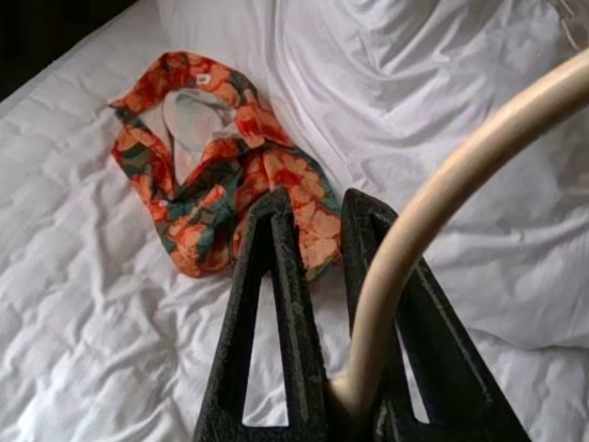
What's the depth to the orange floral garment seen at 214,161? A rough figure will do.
90 cm

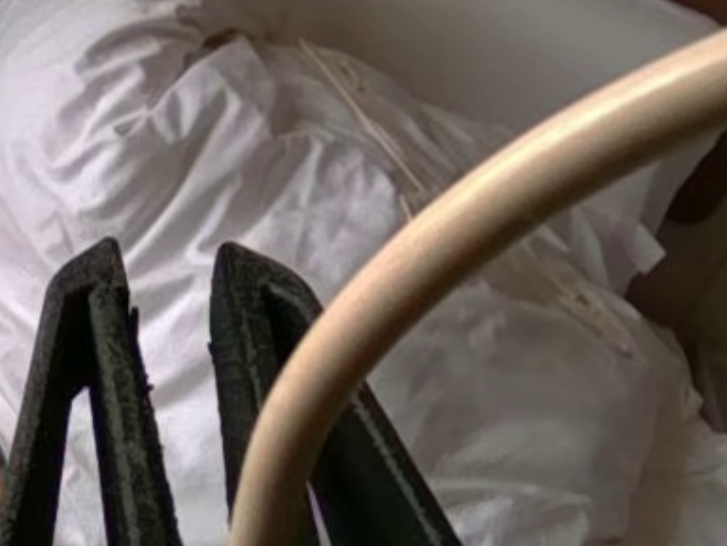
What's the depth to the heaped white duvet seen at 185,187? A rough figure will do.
90 cm

